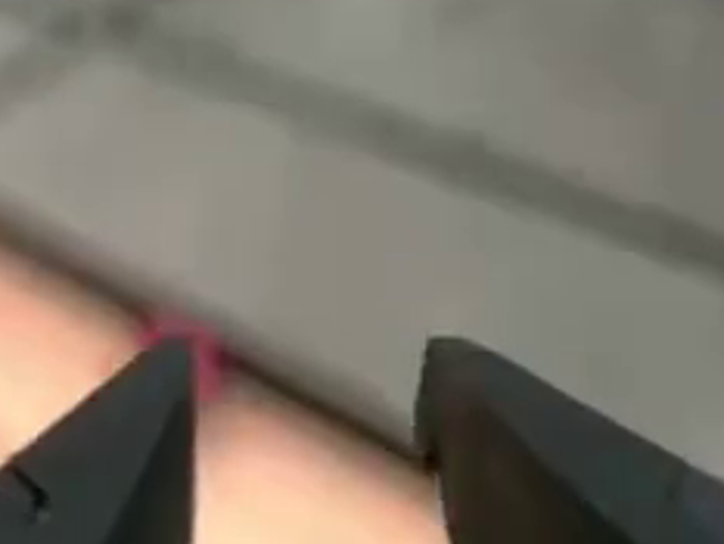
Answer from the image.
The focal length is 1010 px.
depth to the spot at (160, 495) - 0.08 m
distance from camera to the spot at (197, 225) - 1.90 m
camera-to-spot at (147, 470) distance - 0.07 m
the spot at (315, 240) depth estimate - 1.90 m
the spot at (349, 163) distance from lens - 2.07 m
